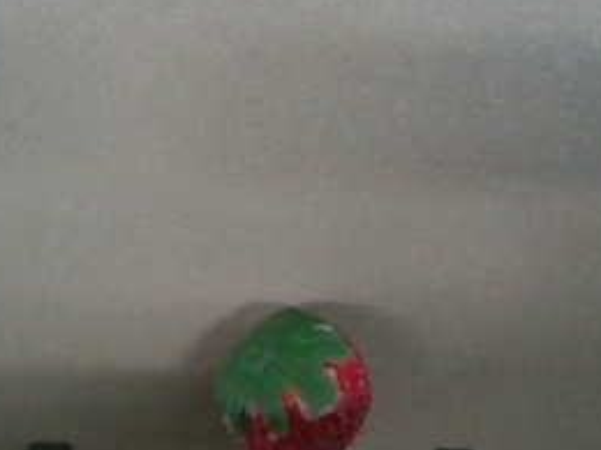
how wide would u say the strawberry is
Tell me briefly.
I'd estimate 0.031 metres.

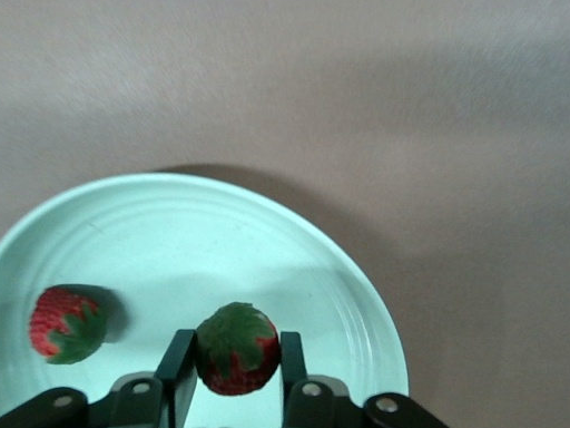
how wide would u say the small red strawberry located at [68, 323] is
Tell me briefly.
I'd estimate 0.032 metres.

